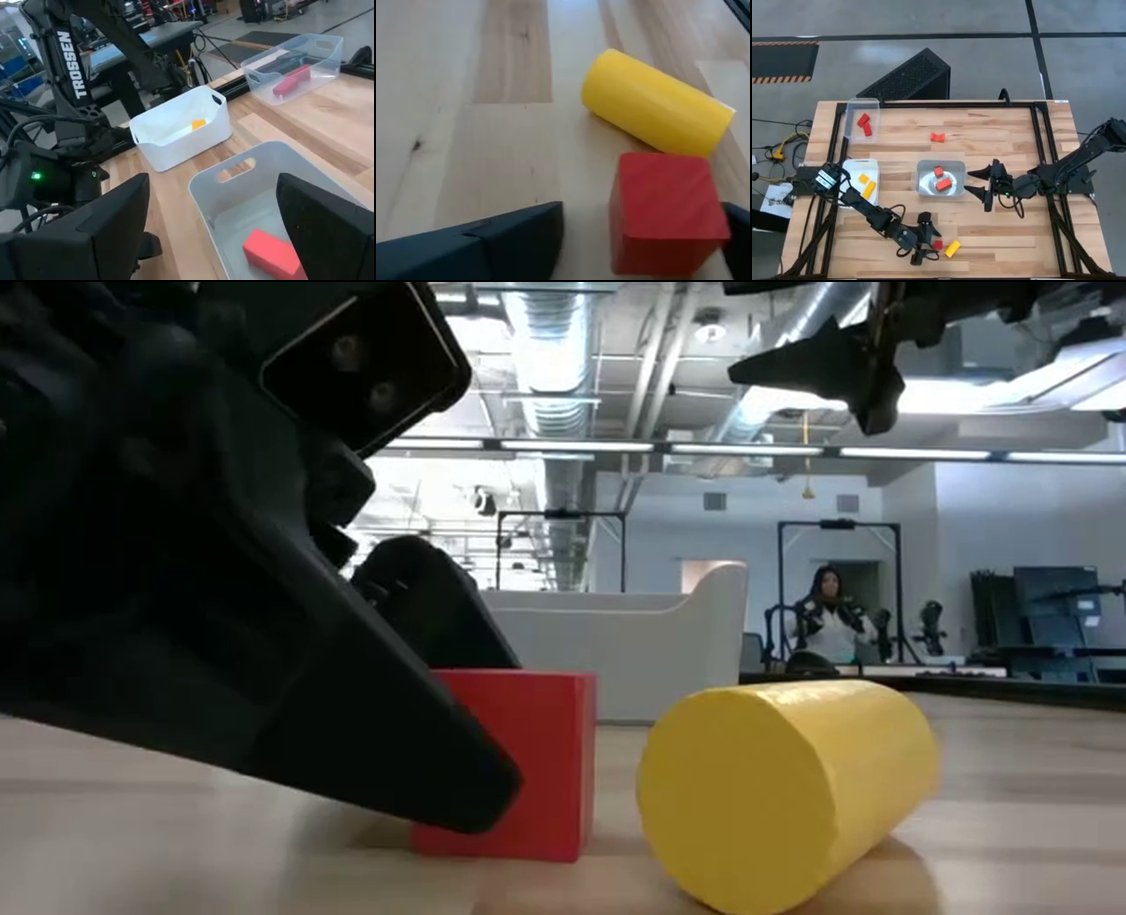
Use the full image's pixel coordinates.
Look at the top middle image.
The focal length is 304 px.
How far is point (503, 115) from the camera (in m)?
0.141
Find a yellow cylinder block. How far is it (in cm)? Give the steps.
Location: (655, 104)
Endpoints: (588, 71), (718, 141)
Apparent size = sqrt((718 - 588)^2 + (141 - 71)^2) = 148 px
Real size: about 6.0 cm
Distance from the camera = focal length * real size / apparent size = 304 * 6.0 / 148 = 12.3 cm
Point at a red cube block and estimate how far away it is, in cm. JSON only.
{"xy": [667, 213], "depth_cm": 8.4}
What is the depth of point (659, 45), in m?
0.194
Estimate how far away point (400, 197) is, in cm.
11.0
